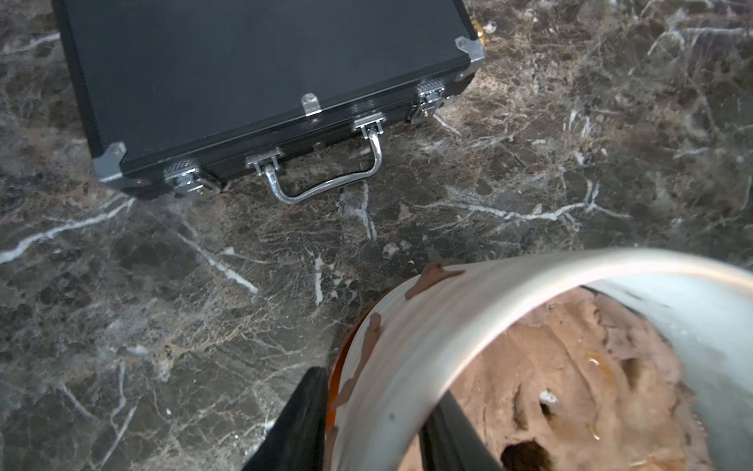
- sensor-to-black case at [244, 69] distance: 7.6 inches
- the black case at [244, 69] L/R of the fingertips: Left
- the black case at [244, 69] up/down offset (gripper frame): Up 3.9 inches
